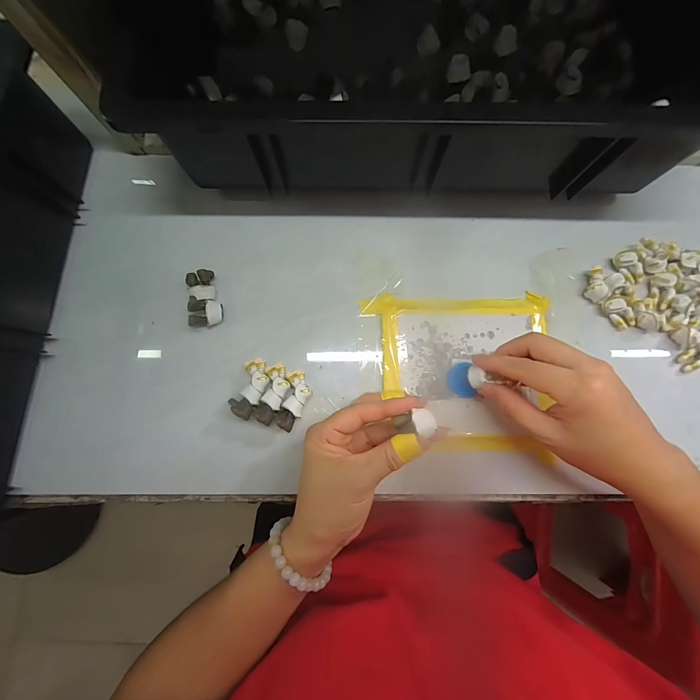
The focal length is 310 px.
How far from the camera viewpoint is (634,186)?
10.99 inches

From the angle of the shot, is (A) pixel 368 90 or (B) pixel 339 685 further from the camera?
(A) pixel 368 90

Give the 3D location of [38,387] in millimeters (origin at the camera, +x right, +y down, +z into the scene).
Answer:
(-280, 34, 282)

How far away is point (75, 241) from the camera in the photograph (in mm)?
295

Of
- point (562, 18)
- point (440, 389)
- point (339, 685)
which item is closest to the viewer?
point (339, 685)

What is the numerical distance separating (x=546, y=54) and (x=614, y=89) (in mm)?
72

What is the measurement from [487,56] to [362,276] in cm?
23.7

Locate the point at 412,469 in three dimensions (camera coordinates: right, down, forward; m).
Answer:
(0.053, 0.102, 0.267)

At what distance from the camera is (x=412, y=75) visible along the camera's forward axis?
0.953 ft

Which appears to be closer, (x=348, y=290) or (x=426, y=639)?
(x=426, y=639)

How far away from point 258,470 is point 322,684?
144 millimetres

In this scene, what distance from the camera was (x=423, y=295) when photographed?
29.4 centimetres

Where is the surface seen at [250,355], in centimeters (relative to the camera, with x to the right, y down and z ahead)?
(-9.0, 0.5, 28.4)

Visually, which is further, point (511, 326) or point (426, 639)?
point (511, 326)

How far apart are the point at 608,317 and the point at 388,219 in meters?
0.222

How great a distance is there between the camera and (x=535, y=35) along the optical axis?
0.978ft

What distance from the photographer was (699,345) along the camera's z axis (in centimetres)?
27.4

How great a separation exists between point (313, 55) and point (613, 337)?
0.390 m

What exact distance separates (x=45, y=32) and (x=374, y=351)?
1.042ft

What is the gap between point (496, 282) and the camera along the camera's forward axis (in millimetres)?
294

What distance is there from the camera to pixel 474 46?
0.298m

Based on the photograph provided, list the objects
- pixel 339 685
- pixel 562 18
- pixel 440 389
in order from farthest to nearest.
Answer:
pixel 562 18 > pixel 440 389 > pixel 339 685

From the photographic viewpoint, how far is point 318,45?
12.04 inches
